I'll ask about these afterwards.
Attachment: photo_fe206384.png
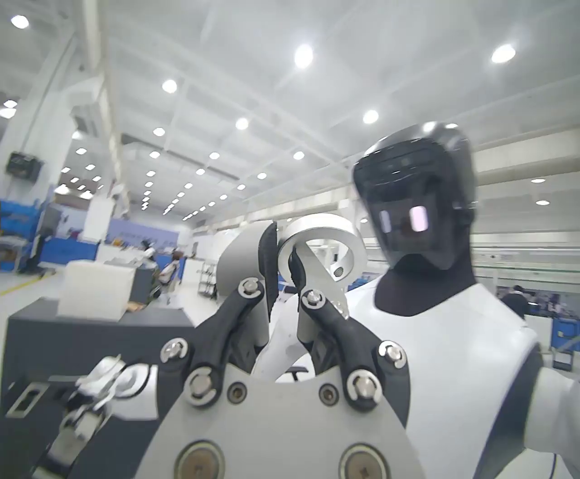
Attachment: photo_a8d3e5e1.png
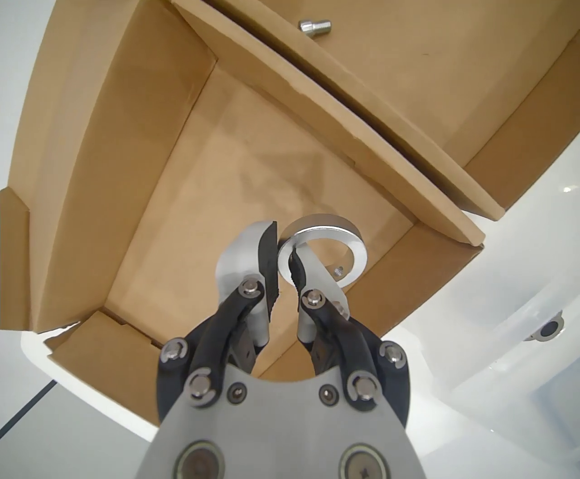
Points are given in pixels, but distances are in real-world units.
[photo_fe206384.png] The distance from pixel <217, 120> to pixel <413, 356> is 562 cm.
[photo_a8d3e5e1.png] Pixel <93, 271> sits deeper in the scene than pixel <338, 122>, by 10 cm.
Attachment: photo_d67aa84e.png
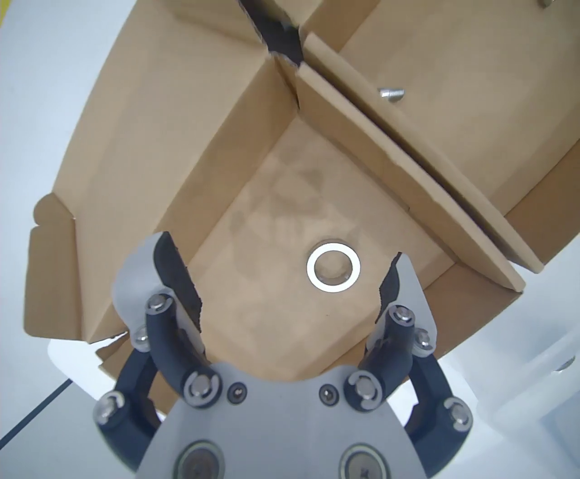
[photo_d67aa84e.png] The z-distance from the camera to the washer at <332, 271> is 22 cm.
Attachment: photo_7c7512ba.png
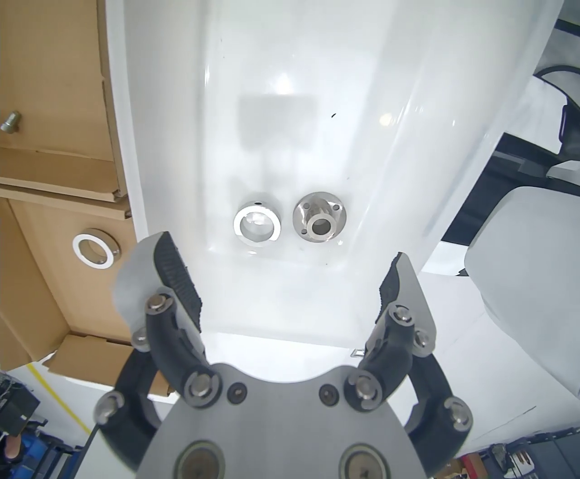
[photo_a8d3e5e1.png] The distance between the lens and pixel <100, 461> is 42 cm.
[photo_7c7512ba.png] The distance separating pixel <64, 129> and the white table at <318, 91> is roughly 24 cm.
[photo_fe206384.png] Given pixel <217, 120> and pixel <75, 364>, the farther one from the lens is pixel <217, 120>.
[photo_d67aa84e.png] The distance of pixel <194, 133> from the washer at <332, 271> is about 17 cm.
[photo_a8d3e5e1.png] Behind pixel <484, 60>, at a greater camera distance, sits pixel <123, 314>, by 11 cm.
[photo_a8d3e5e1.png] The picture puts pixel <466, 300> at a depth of 20 cm.
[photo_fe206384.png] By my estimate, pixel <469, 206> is 29 cm from the camera.
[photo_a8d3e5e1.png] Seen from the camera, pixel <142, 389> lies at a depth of 22 cm.
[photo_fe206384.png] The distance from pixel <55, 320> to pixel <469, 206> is 134 cm.
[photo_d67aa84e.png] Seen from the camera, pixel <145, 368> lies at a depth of 7 cm.
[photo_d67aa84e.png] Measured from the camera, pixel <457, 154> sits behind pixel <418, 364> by 10 cm.
